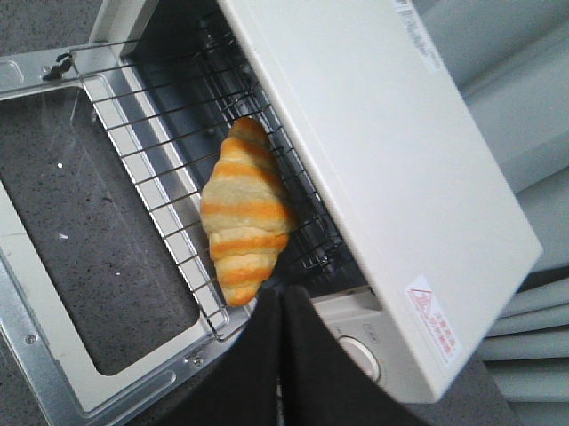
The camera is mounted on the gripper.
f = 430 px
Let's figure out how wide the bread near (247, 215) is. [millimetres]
The bread near (247, 215): about 70 millimetres.
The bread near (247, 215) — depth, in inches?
About 13.3 inches.
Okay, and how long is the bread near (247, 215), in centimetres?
Probably 12.4 centimetres.
